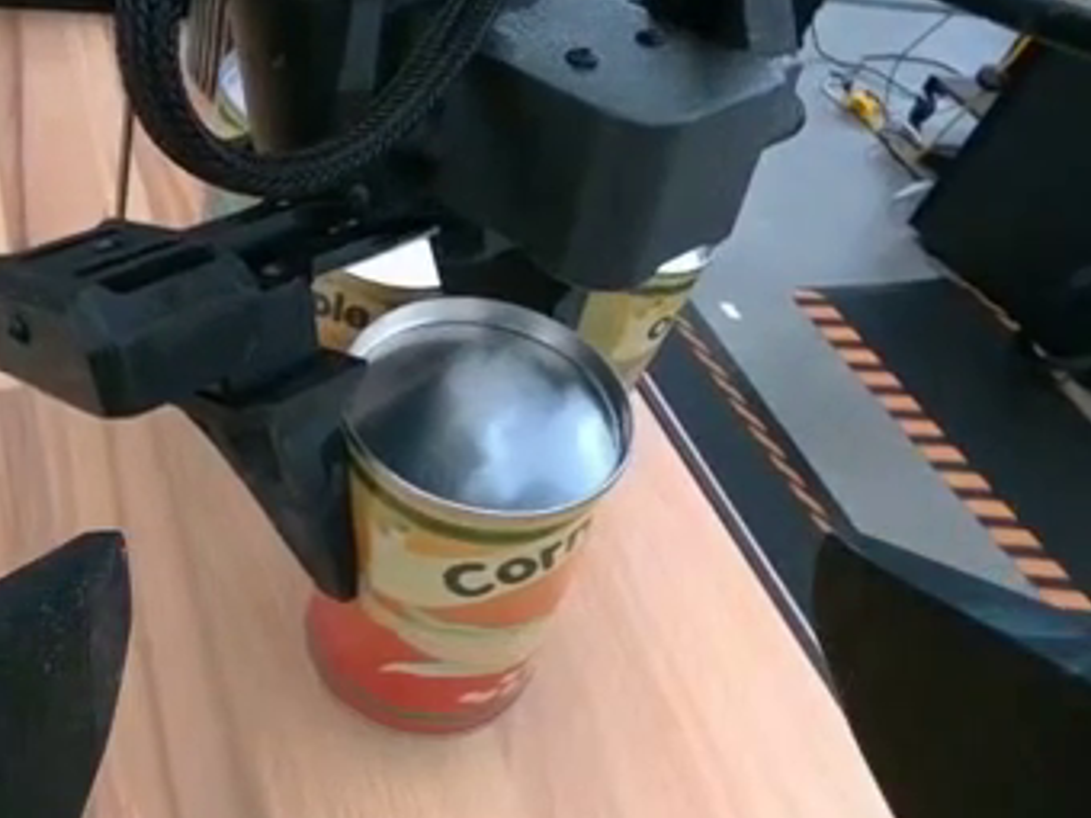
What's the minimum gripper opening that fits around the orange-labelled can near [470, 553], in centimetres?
Roughly 5.6 cm.
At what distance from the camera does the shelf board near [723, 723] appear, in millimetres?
Roughly 332 mm.
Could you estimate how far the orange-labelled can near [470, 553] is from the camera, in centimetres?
Roughly 23.4 cm.
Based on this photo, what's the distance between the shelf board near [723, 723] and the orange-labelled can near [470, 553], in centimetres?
Roughly 14.9 cm.
